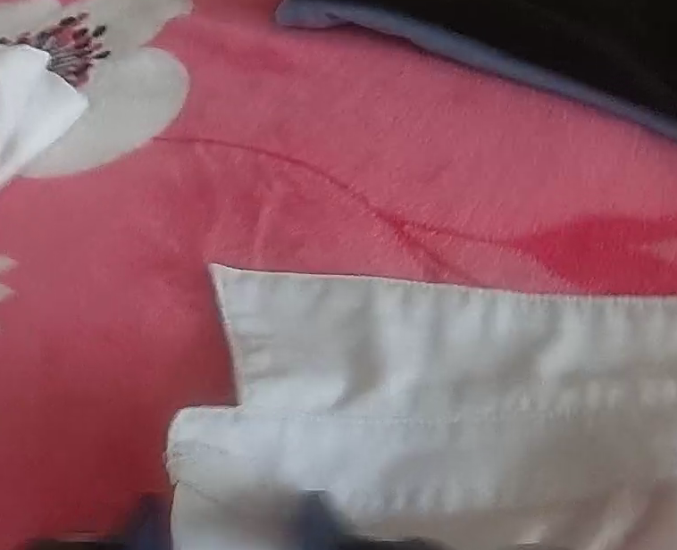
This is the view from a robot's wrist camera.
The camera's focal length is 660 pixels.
Could you estimate how far the point at x=321, y=96 is from the camera? I need it in mm. Format: JSON -> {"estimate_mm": 279}
Could you estimate how far the point at x=18, y=138 is from the camera? I need it in mm. Format: JSON -> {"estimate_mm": 278}
Could you estimate how far the point at x=68, y=502 is from the camera? I need it in mm. Format: JSON -> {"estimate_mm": 175}
Could you estimate how far the point at x=338, y=312 is from the camera? I need it in mm. Format: JSON -> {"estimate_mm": 170}
Could you estimate how far the point at x=615, y=70 is from the camera? I need it in mm. Format: JSON -> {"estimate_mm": 257}
Could you estimate how far the point at x=511, y=304 is from the camera? I need it in mm. Format: JSON -> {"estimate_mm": 171}
Quick one: depth of the point at x=58, y=444? I need it in mm. Format: JSON -> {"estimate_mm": 187}
Can you measure the point at x=18, y=138 to the point at x=321, y=96? I need it in mm. Format: JSON -> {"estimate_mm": 139}
